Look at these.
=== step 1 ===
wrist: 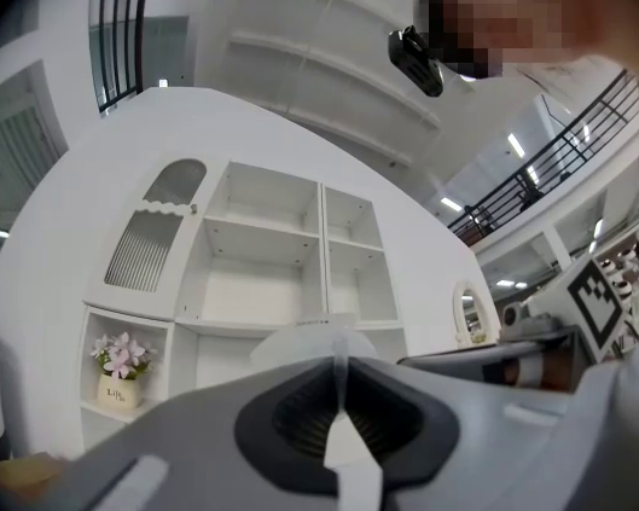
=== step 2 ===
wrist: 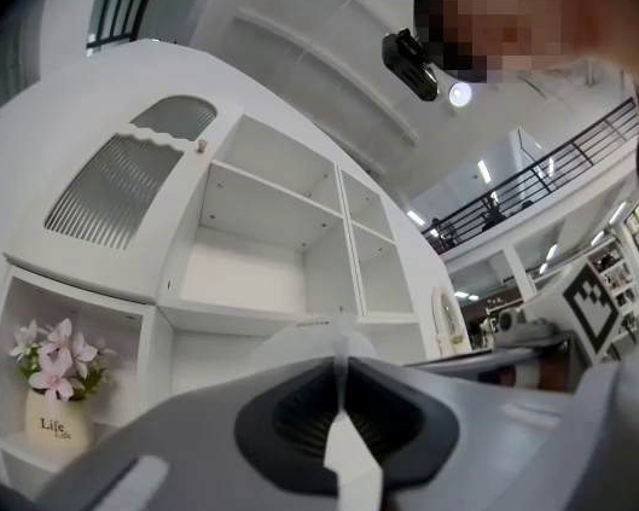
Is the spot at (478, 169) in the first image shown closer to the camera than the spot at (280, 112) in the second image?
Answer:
No
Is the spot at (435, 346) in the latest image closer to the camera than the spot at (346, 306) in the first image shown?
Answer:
No
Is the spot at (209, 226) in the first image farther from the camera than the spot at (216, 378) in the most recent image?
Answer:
Yes
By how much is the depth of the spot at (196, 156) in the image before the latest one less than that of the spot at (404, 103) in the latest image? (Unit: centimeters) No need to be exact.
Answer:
286 centimetres
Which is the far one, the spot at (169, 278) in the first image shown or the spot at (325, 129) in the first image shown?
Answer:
The spot at (325, 129) in the first image shown
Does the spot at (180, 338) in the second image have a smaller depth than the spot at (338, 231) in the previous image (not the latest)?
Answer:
Yes
